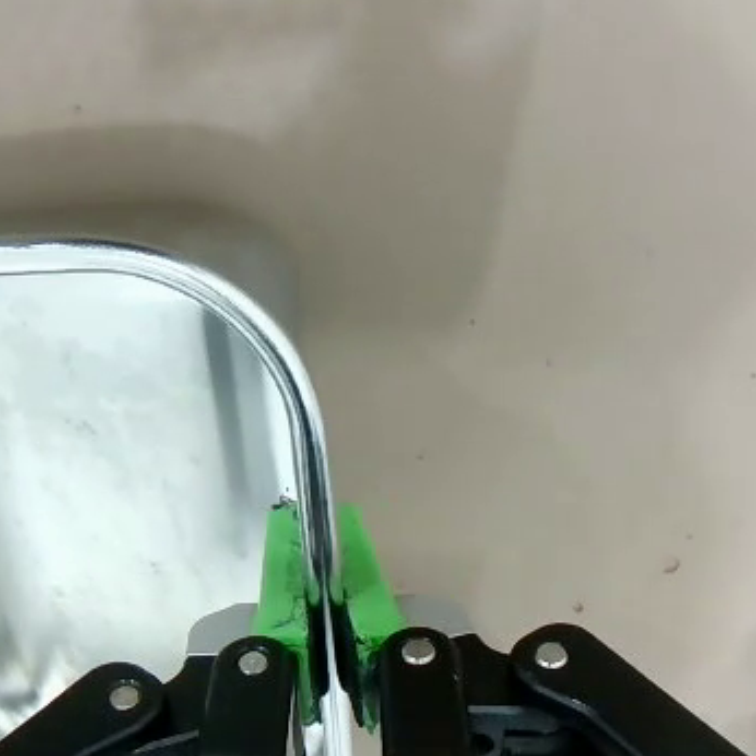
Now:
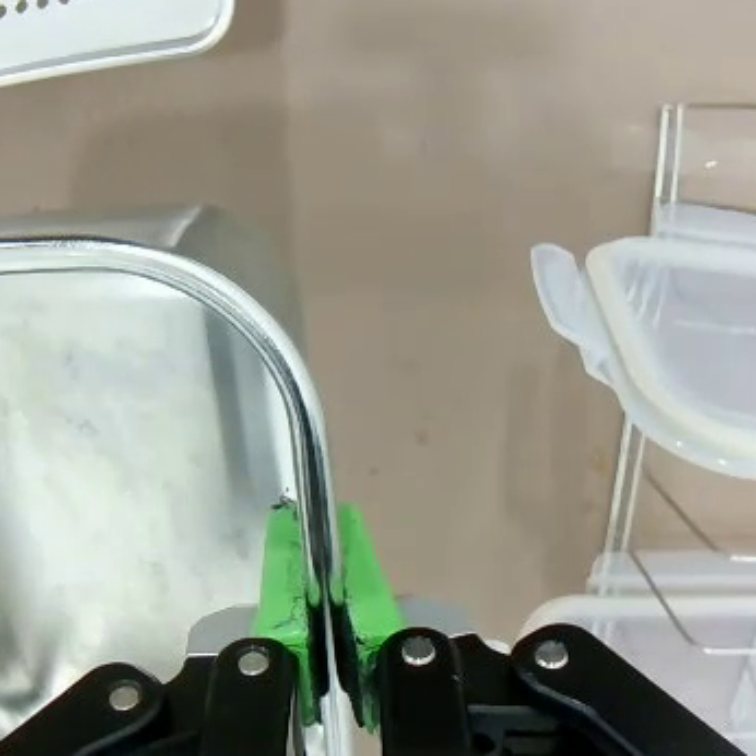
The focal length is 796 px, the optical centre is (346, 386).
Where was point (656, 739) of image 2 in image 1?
on the gripper
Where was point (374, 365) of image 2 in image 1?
[635, 451]
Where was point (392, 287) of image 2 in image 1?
[704, 320]
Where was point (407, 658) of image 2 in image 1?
on the gripper
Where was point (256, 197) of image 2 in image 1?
[483, 101]
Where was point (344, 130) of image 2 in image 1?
out of view
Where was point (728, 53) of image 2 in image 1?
out of view
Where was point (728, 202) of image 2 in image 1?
out of view
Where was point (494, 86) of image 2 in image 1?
out of view
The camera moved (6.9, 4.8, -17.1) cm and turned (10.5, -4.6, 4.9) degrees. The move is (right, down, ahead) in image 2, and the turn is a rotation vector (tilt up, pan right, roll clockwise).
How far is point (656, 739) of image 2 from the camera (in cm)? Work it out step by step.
In image 1: it moves with the camera, so can't triangulate
Estimated depth ≈ 8.8 cm
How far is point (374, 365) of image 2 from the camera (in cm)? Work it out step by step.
In image 1: (635, 451)
Lens distortion: too large to triangulate
Estimated depth ≈ 33.2 cm
